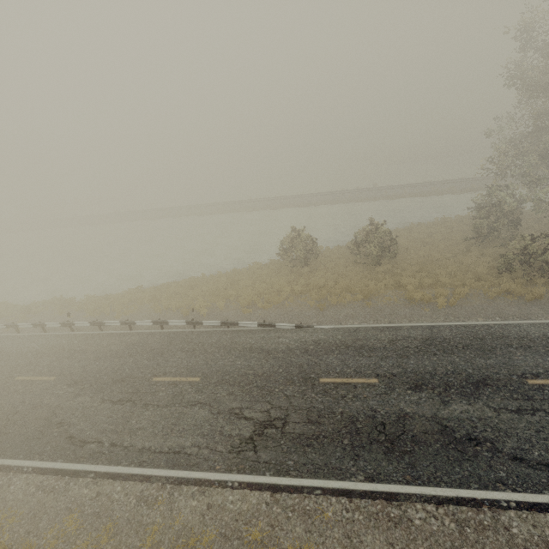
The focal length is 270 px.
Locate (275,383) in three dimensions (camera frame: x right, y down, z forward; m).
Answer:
(0.05, 4.47, 11.23)

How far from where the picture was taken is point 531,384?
9.77 m

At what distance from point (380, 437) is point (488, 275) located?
13.5m

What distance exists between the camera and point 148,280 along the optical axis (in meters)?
23.8

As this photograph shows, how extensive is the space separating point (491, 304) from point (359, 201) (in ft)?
86.9

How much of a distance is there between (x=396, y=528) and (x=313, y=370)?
214 inches

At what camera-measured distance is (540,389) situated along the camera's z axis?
9578mm

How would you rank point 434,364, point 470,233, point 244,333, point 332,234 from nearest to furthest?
point 434,364 < point 244,333 < point 470,233 < point 332,234

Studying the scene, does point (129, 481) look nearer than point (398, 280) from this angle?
Yes

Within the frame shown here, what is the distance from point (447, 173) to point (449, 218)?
97.5 ft

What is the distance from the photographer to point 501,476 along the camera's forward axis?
24.8ft

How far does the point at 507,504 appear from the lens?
7.07 metres

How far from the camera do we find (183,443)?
9.51 metres

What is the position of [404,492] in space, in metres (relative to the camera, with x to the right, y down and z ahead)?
(3.57, 5.99, 7.54)

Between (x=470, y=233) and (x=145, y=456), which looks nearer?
(x=145, y=456)

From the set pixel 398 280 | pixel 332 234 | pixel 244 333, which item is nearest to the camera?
pixel 244 333

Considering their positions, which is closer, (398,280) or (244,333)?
(244,333)

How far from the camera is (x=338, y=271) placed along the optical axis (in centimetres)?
1981

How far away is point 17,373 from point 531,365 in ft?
75.6
